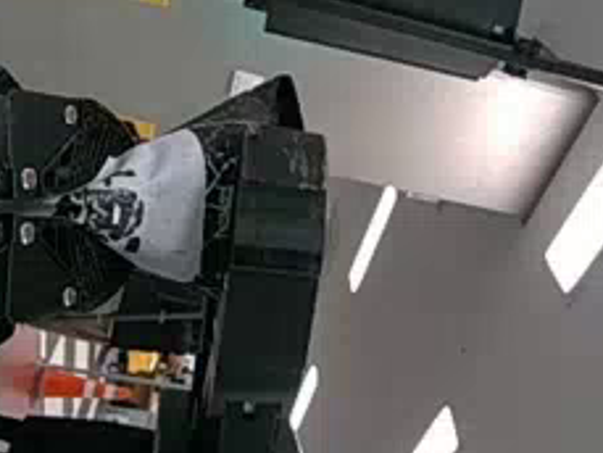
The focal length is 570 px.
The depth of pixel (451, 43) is 158.3 centimetres.
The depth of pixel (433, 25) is 156.5 centimetres.
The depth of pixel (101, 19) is 227.2 centimetres.
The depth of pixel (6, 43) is 231.8 centimetres.
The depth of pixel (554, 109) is 251.6 centimetres.
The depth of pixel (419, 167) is 269.1 centimetres.
